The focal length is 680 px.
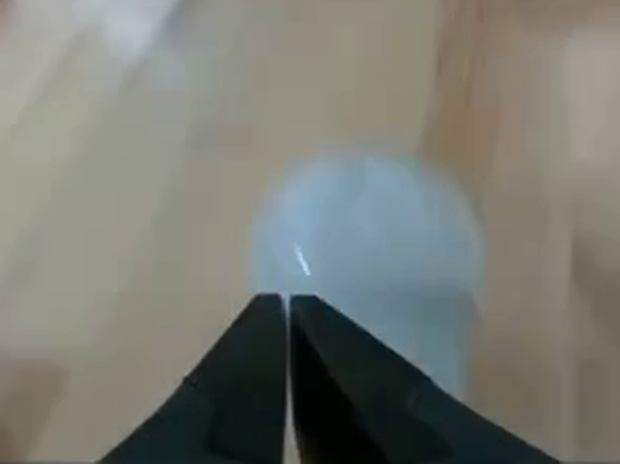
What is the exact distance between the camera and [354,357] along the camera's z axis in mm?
82

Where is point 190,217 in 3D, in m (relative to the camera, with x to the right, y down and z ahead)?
(-0.043, -0.005, 0.239)

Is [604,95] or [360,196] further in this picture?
[604,95]

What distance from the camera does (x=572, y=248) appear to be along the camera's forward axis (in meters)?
0.205

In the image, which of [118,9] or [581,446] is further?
[118,9]

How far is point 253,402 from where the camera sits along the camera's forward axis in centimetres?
6.9

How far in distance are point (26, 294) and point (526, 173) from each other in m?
0.172

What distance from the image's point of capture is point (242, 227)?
9.13 inches

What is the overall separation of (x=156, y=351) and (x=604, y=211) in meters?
0.140

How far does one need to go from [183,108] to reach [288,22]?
6.9 centimetres

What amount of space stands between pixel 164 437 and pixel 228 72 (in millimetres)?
251

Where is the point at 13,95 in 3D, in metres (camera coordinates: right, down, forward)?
(-0.145, -0.067, 0.315)

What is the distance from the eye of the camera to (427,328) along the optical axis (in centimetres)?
15.3

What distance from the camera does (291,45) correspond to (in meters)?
0.299

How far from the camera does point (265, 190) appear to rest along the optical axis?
242 millimetres

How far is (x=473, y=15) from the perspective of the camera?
290mm

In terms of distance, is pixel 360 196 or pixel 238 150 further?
pixel 238 150

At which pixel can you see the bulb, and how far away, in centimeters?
[373,250], 15.7 centimeters
